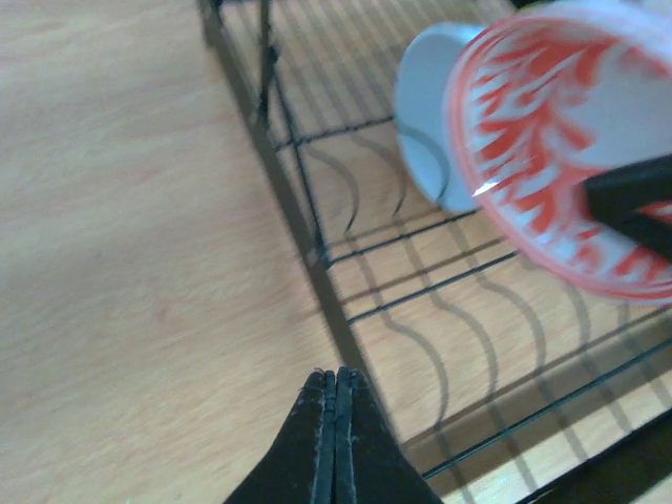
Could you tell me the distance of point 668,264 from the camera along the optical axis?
0.117 meters

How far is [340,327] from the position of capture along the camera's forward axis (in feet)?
0.847

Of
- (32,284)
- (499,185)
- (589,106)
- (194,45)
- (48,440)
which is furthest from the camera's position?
(194,45)

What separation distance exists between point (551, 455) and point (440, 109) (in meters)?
0.227

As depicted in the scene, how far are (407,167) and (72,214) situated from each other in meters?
0.234

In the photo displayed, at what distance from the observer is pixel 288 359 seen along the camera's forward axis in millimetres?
246

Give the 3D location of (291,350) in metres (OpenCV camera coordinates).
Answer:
(-0.025, 0.061, 0.249)

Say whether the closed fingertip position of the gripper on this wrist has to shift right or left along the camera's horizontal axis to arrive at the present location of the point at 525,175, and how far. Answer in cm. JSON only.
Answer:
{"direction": "right", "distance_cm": 7.9}

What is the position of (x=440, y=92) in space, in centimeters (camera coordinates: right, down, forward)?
(7.0, -10.1, 26.5)

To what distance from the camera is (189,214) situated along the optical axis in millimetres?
273

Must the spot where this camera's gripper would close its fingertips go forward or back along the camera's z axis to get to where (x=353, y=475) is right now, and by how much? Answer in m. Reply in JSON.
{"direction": "back", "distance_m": 0.038}

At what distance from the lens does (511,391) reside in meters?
0.258

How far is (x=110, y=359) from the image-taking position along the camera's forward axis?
23.3cm

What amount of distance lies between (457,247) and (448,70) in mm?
118

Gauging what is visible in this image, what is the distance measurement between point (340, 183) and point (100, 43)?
0.723 ft

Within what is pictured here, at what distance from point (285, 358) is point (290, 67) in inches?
9.13

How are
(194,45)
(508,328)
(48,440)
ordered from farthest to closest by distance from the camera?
1. (194,45)
2. (508,328)
3. (48,440)

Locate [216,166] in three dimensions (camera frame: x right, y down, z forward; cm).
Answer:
(-8.2, -5.8, 29.1)

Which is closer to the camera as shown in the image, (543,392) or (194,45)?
(543,392)

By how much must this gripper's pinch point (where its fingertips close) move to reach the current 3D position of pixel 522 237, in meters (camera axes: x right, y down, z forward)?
(0.077, -0.038, 0.071)

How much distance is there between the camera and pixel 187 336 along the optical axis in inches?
9.59

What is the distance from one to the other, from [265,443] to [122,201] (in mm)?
178

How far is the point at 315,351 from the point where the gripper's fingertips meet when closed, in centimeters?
15.8

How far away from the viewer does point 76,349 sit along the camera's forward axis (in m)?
0.232

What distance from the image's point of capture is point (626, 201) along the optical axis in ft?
0.373

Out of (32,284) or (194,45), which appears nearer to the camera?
(32,284)

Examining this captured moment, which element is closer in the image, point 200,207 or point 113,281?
point 113,281
